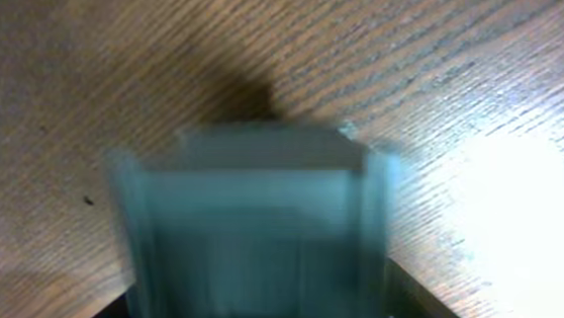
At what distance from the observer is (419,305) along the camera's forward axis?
2.50 inches

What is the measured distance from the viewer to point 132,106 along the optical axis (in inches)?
4.53

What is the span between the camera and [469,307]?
13.3 cm

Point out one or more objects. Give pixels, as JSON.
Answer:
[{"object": "blurred grey block", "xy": [255, 228]}]

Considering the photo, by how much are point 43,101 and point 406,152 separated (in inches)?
5.21

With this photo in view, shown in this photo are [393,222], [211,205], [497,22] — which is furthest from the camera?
[393,222]

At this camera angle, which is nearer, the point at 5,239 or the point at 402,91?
the point at 402,91

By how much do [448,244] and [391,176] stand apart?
0.117ft

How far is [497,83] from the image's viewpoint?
108 mm

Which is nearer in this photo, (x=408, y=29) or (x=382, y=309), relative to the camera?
(x=382, y=309)

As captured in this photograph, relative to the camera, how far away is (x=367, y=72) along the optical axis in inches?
4.26

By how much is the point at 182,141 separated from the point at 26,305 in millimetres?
112

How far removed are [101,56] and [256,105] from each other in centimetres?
5.7

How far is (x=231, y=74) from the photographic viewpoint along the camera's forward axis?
0.110m

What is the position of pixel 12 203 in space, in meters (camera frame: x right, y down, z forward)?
(-0.111, 0.018, 0.129)

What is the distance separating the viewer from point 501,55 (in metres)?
0.105

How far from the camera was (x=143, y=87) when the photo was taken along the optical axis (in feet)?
0.371

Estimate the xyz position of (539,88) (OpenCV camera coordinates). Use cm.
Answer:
(8.2, -2.3, 10.8)
